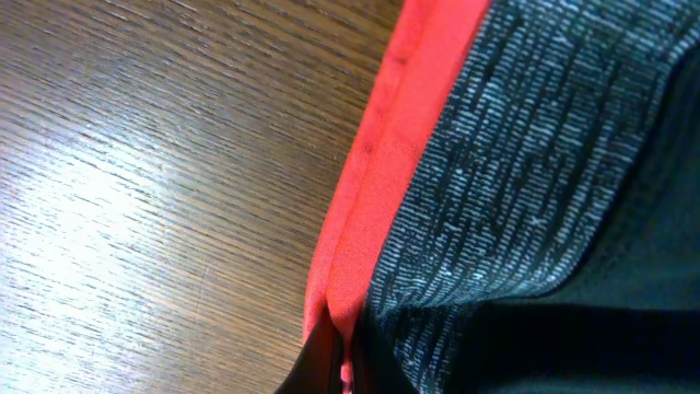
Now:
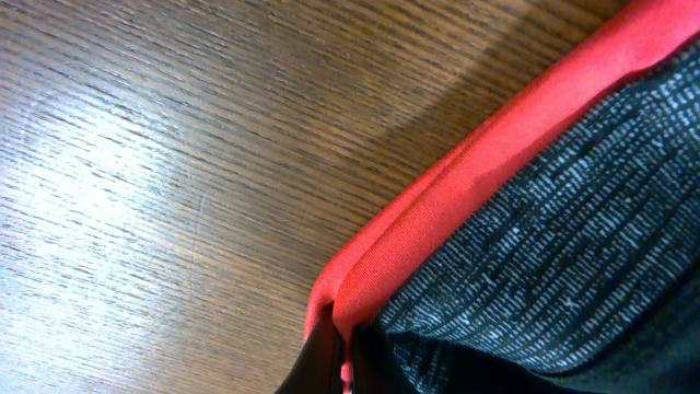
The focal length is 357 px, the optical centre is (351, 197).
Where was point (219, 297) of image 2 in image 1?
[217, 354]
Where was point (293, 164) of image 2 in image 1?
[288, 241]
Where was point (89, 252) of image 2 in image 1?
[99, 312]
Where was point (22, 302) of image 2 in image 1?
[30, 358]
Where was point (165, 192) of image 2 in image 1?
[174, 261]
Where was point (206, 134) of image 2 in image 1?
[213, 215]
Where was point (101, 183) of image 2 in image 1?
[116, 253]
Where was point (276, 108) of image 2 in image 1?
[274, 196]
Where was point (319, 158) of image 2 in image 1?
[310, 236]
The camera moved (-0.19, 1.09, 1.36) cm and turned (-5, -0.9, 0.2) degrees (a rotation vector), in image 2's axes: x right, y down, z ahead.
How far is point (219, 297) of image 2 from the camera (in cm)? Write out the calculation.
Match in image 1: (217, 354)
Lens distortion: small
With the camera's turn undone = (217, 354) rotated by (5, 0.9, -0.2) degrees = (228, 318)
Parallax in y = 318 - 297 = 21 px
Pixels from centre = 318 - 197 = 121 px
Depth = (focal length * move down - pixels from centre * move ahead) / parallax = (357 * 1.09 - 121 * 1.36) / 21 = (389.13 - 164.56) / 21 = 224.57 / 21 = 10.7 cm
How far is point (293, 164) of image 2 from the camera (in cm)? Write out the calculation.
Match in image 1: (288, 241)
Lens distortion: small
With the camera's turn undone = (288, 241) rotated by (5, 0.9, -0.2) degrees = (294, 210)
Parallax in y = 210 - 164 = 46 px
Pixels from centre = 210 - 197 = 13 px
Depth = (focal length * move down - pixels from centre * move ahead) / parallax = (357 * 1.09 - 13 * 1.36) / 46 = (389.13 - 17.68) / 46 = 371.45 / 46 = 8.1 cm
